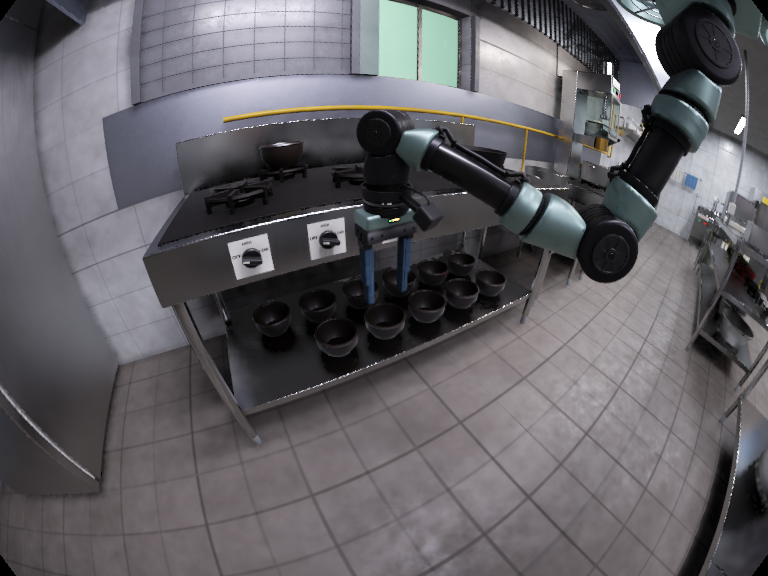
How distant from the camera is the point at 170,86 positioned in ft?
2.22

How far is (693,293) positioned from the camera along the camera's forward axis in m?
1.71

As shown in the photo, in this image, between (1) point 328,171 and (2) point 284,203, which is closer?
(2) point 284,203

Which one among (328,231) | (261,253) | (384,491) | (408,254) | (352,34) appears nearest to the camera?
(408,254)

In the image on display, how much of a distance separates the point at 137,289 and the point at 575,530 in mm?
2044

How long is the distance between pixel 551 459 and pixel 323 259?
1.05 m

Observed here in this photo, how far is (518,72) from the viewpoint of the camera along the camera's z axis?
1.42 meters

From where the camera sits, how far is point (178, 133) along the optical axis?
2.650 feet

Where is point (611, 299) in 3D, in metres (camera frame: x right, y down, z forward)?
(1.722, 0.087, 1.646)

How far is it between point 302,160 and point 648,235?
5200 mm

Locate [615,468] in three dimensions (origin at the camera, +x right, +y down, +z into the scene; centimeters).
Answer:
(91.0, 70.9, 67.4)

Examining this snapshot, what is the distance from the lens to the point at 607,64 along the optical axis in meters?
1.17

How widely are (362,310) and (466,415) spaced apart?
24.51 inches

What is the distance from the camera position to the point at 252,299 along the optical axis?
4.468 feet

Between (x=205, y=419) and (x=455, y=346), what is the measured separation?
1.19m

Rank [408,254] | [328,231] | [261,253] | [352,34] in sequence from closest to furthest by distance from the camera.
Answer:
[408,254] → [261,253] → [328,231] → [352,34]

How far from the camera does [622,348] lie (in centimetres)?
122.2

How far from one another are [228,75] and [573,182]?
93.03 inches

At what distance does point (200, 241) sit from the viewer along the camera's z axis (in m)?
0.46

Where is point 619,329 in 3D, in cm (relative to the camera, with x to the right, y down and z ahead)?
(152.4, 26.9, 136.3)

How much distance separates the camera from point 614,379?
3.443 ft

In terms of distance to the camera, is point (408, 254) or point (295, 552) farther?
point (295, 552)
